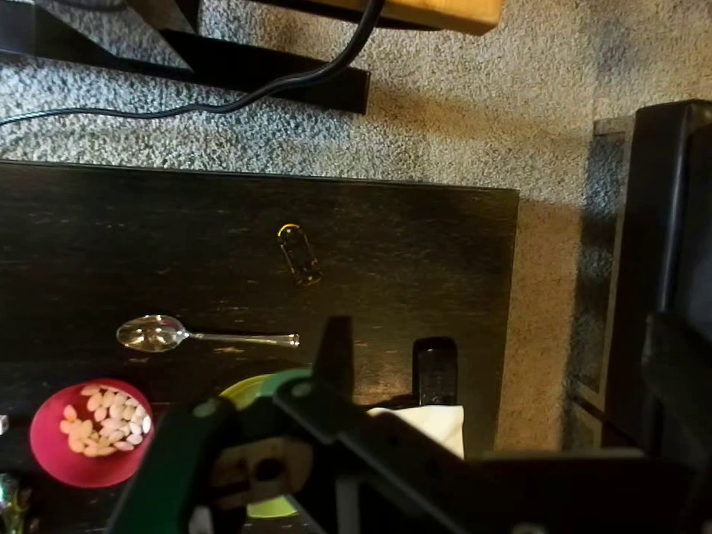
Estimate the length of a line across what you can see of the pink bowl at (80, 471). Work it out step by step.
Actual size ≈ 12.1 cm
Edge pixels: (82, 382), (103, 487)
Size in pixels = √((103 − 82)² + (487 − 382)²) = 107 px
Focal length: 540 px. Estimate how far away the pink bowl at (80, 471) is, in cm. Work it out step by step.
Depth = focal length × actual size ÷ size in pixels = 540 × 12.1 ÷ 107 = 61.1 cm
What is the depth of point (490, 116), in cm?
107.7
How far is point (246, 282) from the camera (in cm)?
63.0
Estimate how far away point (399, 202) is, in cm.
65.1
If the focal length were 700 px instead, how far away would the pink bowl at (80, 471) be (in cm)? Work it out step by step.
Depth = focal length × actual size ÷ size in pixels = 700 × 12.1 ÷ 107 = 79.2 cm
